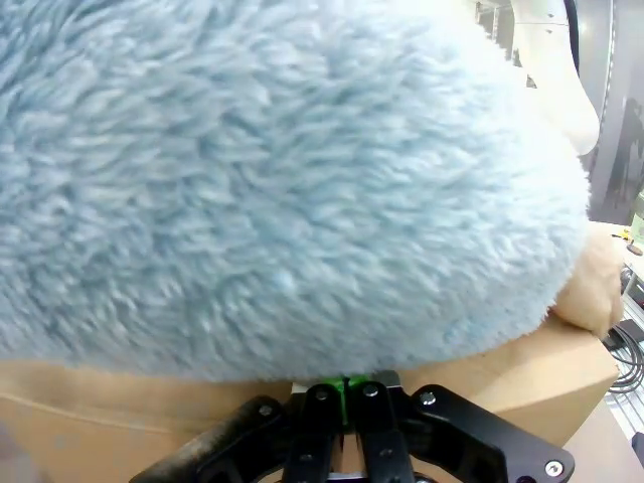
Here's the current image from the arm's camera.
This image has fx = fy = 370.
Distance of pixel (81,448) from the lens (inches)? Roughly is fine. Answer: 5
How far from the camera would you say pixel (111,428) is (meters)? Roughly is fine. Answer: 0.12
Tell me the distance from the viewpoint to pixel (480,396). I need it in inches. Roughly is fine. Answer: 6
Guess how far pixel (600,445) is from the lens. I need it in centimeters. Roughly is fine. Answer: 20
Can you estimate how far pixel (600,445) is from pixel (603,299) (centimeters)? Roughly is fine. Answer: 15
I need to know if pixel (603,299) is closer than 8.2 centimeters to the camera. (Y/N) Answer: N.
